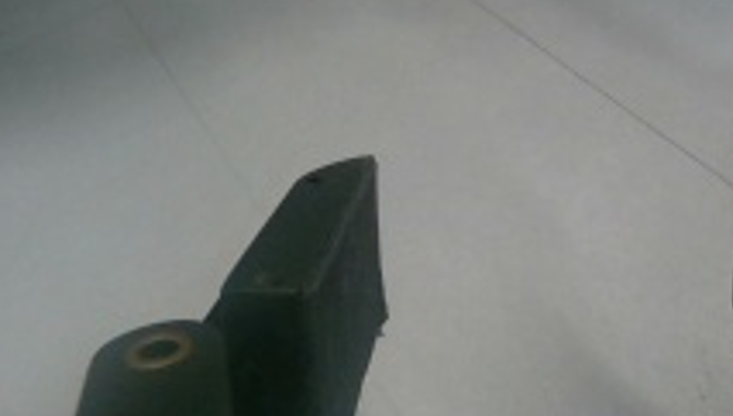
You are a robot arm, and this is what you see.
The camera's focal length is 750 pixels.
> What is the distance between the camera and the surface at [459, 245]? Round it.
Roughly 18 centimeters
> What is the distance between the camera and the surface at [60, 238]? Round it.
Roughly 22 centimeters
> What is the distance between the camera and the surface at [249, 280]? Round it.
Roughly 7 centimeters
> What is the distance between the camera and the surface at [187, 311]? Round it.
Roughly 19 centimeters
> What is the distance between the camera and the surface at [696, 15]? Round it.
Roughly 20 centimeters
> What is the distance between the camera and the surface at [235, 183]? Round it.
Roughly 22 centimeters
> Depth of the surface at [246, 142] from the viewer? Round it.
Roughly 23 centimeters
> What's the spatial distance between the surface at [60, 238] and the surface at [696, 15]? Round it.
Roughly 19 centimeters
